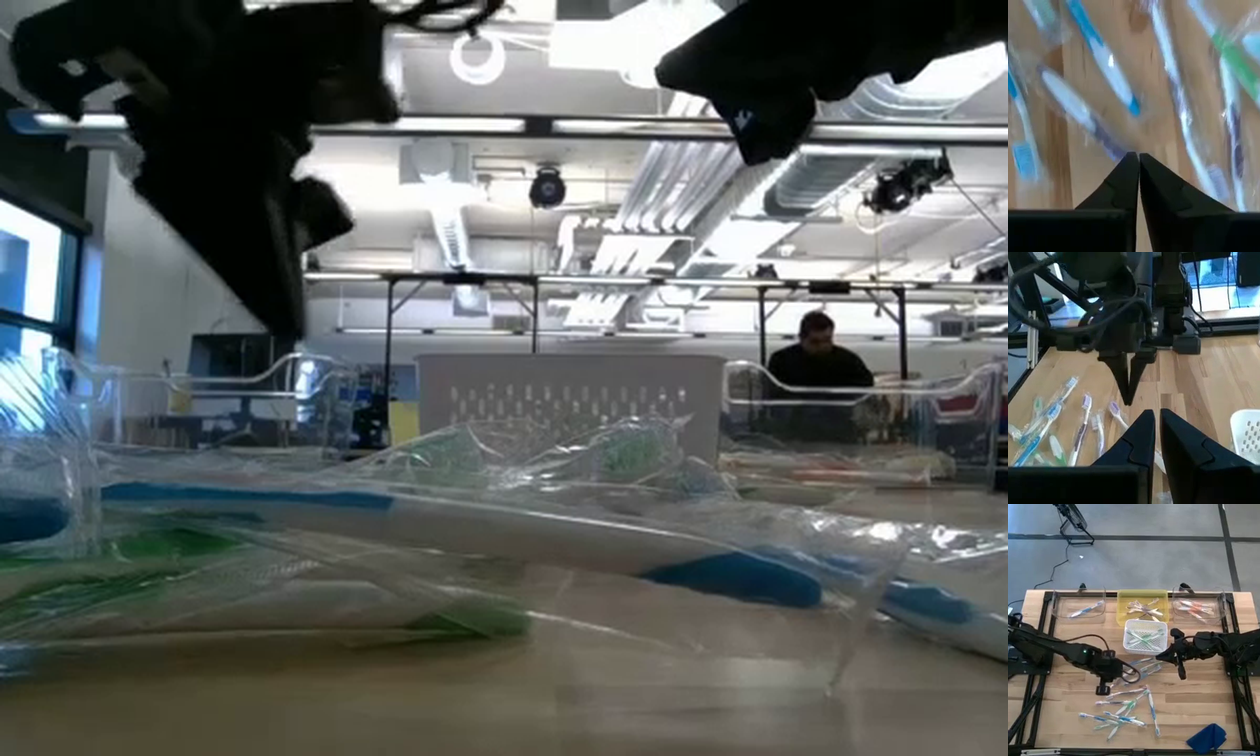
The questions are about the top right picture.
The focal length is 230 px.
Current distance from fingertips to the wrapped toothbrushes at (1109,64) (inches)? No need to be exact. 4
